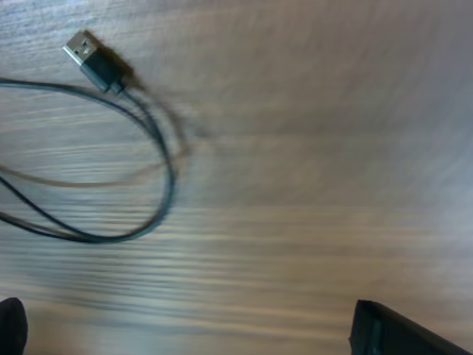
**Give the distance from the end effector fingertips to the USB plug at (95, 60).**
5.4 in

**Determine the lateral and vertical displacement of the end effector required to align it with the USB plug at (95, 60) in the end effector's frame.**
left by 2.0 in and up by 2.3 in

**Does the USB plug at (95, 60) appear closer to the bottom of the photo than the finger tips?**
no

